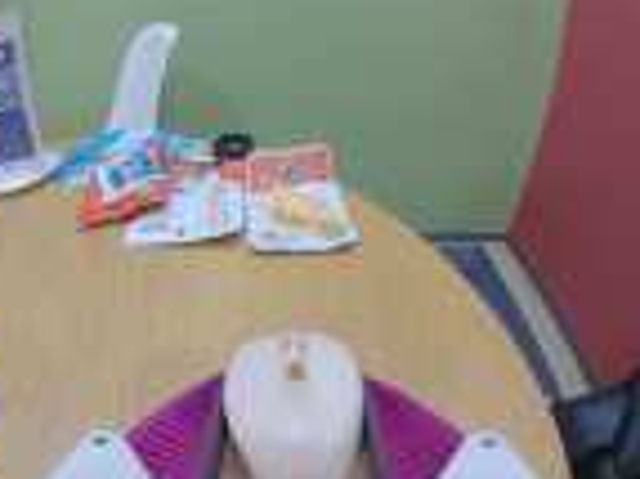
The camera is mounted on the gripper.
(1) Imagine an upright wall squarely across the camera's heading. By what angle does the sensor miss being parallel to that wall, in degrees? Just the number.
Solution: 38
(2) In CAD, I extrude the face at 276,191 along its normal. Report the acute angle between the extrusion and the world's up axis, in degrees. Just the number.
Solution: 4
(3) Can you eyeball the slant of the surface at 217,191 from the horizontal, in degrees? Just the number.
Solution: 3
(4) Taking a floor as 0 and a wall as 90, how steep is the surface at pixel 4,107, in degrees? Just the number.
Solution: 86
